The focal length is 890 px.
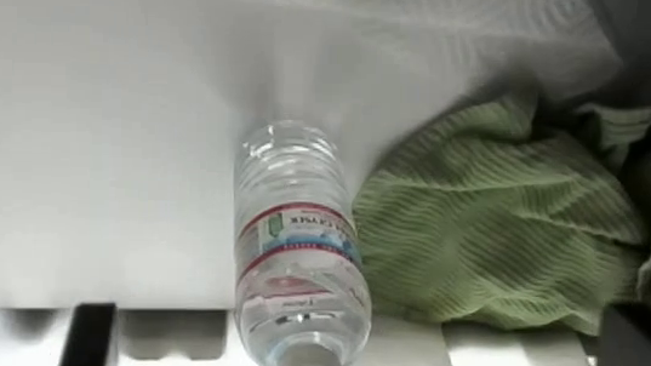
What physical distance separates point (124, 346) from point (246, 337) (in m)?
0.21

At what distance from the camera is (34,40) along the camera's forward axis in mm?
475

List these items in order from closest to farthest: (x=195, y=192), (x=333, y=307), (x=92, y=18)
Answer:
1. (x=333, y=307)
2. (x=92, y=18)
3. (x=195, y=192)

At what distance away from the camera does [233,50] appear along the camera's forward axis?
1.605 ft

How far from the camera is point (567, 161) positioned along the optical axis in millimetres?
500

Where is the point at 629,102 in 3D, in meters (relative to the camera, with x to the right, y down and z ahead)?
(0.161, -0.043, 0.515)

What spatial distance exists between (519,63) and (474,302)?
154 mm

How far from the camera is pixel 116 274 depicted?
56.6 cm

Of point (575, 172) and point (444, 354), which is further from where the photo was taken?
point (444, 354)

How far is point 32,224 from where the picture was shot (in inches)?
21.23

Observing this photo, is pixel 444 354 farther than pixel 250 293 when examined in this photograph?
Yes

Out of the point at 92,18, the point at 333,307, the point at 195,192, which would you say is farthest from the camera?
the point at 195,192

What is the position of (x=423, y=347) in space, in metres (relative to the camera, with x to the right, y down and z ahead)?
(0.061, 0.105, 0.577)

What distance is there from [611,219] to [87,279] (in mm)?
316

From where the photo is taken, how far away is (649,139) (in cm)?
51.8

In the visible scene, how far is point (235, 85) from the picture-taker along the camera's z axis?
19.74 inches

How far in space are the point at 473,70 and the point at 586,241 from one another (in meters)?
0.12

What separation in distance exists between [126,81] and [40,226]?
11.7 cm

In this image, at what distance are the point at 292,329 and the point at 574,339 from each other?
0.910 feet

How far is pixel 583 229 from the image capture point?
517 mm

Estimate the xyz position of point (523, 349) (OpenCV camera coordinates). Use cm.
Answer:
(12.4, 10.7, 58.8)

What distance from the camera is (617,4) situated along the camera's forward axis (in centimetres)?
39.0

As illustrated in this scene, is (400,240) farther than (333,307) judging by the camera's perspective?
Yes
